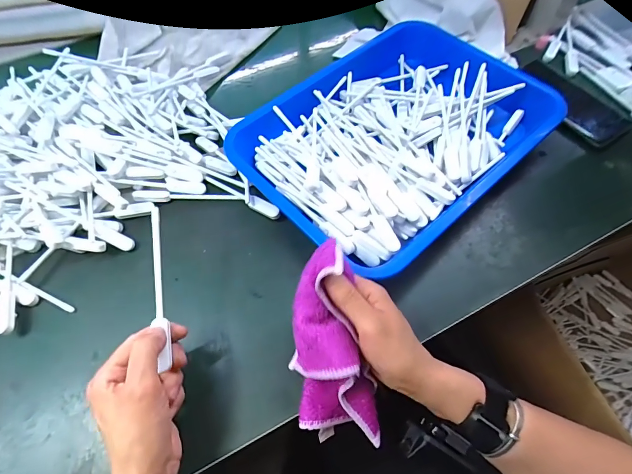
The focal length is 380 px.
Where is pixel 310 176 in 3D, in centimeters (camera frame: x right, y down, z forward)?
(-0.6, -6.7, 41.7)

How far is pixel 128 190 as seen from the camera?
46.0 centimetres

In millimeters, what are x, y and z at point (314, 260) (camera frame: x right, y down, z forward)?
(-2, 20, 328)

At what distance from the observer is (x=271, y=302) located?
39.4 centimetres

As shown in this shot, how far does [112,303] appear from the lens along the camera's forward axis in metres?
0.40

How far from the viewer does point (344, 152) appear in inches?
17.73

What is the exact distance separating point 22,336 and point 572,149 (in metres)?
0.69

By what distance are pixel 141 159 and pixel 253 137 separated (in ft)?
0.46

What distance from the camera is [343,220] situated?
40.6cm

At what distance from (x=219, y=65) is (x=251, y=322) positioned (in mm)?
407

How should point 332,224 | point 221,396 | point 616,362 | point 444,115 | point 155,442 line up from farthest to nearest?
point 616,362 > point 444,115 > point 332,224 > point 221,396 > point 155,442

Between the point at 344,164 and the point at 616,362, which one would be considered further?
the point at 616,362

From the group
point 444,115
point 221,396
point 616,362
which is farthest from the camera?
point 616,362

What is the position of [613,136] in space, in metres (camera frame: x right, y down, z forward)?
(0.389, -0.131, 0.491)

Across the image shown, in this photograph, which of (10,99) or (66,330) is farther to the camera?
(10,99)

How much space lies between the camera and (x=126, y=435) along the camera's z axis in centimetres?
26.7

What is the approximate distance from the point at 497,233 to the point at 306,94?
0.962 feet

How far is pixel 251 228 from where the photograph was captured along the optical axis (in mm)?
436

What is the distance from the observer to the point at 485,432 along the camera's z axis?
1.014 ft

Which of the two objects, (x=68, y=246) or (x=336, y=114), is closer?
(x=68, y=246)

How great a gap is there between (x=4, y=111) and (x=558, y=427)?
2.263 feet

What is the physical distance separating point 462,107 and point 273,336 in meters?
0.36

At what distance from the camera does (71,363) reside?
0.37 metres
